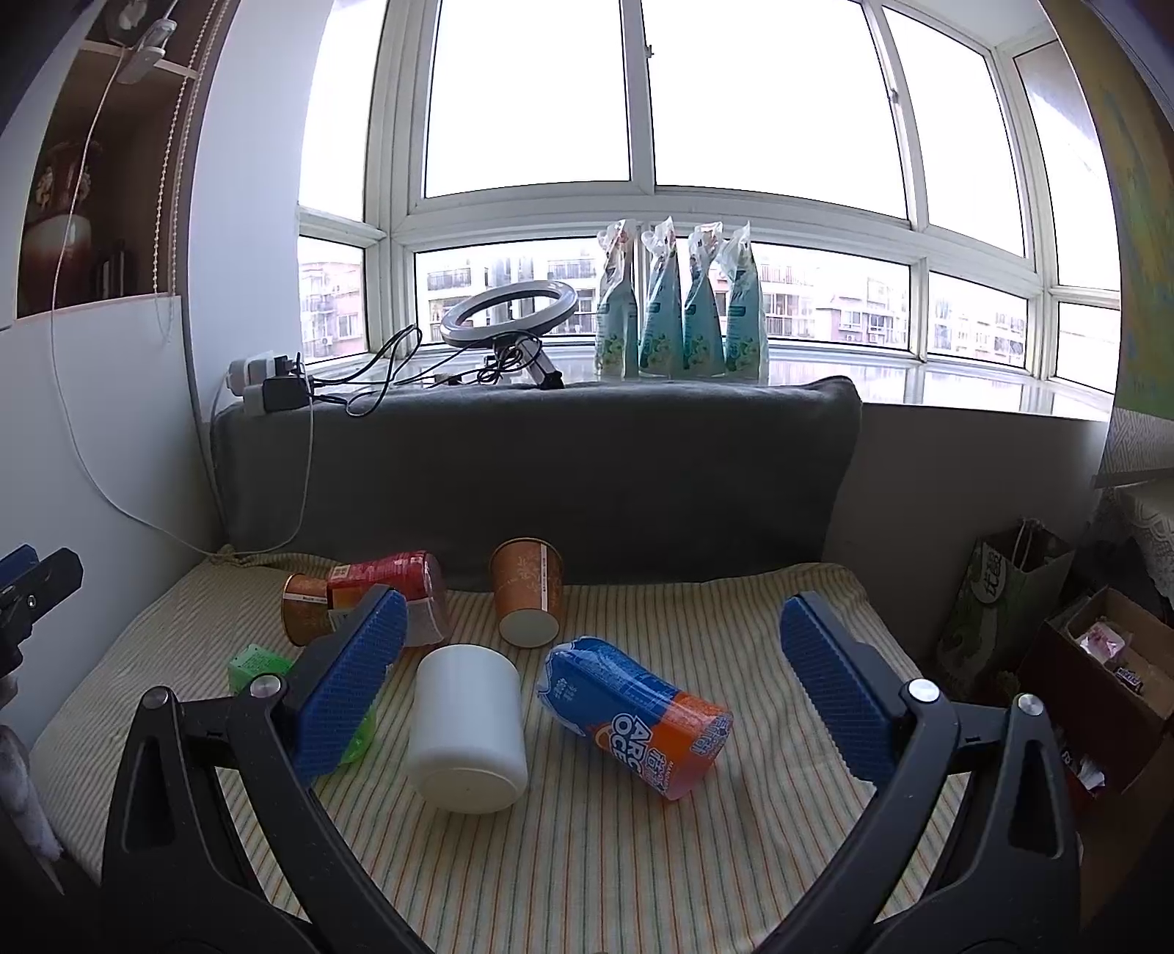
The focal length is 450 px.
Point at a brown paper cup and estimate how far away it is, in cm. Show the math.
Pixel: (523, 568)
Opposite edges: (494, 594), (562, 591)
Apparent span = sqrt((562 - 494)**2 + (594 - 591)**2) = 68 px
Real span ~ 5.8 cm
Distance from the camera = focal length * real span / apparent span = 450 * 5.8 / 68 = 38.4 cm
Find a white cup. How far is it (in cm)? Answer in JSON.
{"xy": [467, 746], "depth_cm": 19.7}
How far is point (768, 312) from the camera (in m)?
1.163
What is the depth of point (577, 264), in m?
1.149
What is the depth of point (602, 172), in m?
1.035
